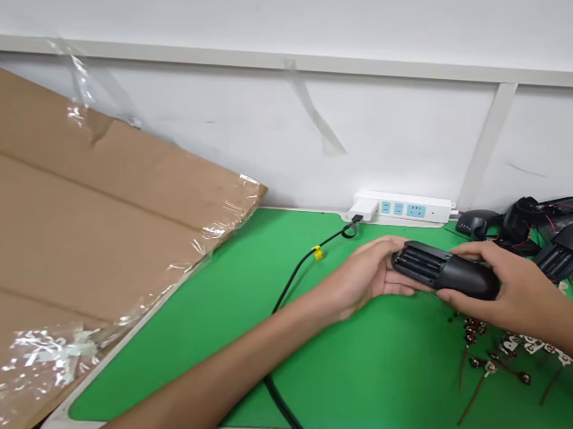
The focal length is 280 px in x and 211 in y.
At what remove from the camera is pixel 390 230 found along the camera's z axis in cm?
47.5

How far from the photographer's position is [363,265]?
290mm

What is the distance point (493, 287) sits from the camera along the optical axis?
0.826 feet

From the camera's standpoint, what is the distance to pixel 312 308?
282mm

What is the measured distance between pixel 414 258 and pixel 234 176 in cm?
31.5

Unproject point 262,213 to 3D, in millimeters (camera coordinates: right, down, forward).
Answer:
(-37, -3, 539)

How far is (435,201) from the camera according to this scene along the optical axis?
43.9 cm

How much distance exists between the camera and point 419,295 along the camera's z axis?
0.357 meters

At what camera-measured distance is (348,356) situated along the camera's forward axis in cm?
31.4

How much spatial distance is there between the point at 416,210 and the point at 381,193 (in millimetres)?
78

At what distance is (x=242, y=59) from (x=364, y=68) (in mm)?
161

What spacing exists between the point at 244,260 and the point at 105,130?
0.302 m

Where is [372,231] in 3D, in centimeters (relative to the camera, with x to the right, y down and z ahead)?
(14.5, 4.3, 47.9)

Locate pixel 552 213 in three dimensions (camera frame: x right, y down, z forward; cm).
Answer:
(43.9, 0.4, 34.8)

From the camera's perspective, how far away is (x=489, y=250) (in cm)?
24.1

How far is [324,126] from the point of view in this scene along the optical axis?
1.422ft

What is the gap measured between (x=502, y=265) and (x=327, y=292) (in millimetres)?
179

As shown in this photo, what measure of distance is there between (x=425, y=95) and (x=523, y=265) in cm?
31.8
